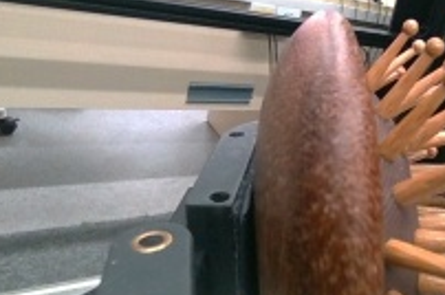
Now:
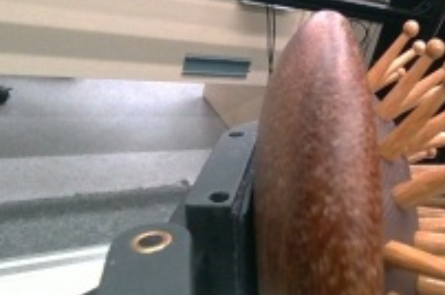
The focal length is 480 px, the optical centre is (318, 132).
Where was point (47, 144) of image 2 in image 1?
[54, 173]
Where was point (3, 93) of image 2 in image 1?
[10, 124]
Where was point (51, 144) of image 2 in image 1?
[58, 173]
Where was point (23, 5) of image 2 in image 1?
[31, 40]
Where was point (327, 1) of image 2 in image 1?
hidden
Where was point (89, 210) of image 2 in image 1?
[96, 239]
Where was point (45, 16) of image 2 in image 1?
[52, 50]
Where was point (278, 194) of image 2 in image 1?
on the gripper
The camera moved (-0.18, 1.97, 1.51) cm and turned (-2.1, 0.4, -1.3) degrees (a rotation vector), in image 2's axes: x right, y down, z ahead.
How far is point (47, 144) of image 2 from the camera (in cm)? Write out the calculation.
Same point in image 1: (54, 173)
Lens distortion: small
Without the rotation = (54, 173) rotated by (2.1, -0.4, 1.3) degrees = (50, 149)
Disparity in y = 149 - 144 = 5 px, too small to triangulate
Depth ≈ 146.4 cm
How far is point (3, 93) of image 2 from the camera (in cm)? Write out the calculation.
Same point in image 1: (10, 124)
Lens distortion: small
Without the rotation = (10, 124) rotated by (2.1, -0.4, 1.3) degrees = (5, 99)
Disparity in y = 99 - 93 = 6 px, too small to triangulate
Depth ≈ 157.1 cm
